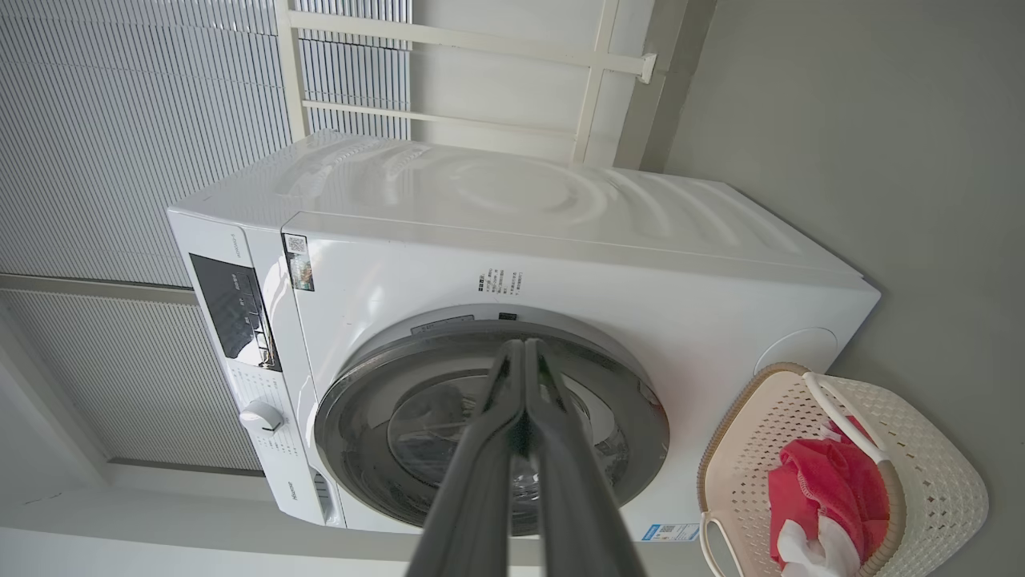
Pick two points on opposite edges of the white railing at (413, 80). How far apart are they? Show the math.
True span ≈ 90.8 cm
Endpoints: (283, 80), (649, 80)
Span in pixels = 649 − 283 = 366 px
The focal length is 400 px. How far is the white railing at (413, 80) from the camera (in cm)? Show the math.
Depth = focal length × true span / span in pixels = 400 × 90.8 / 366 = 99.2 cm
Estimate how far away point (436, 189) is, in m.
0.510
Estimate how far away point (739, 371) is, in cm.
47.9
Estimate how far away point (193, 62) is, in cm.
98.1
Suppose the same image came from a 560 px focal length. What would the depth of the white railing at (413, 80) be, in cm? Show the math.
Depth = focal length × true span / span in pixels = 560 × 90.8 / 366 = 138.9 cm
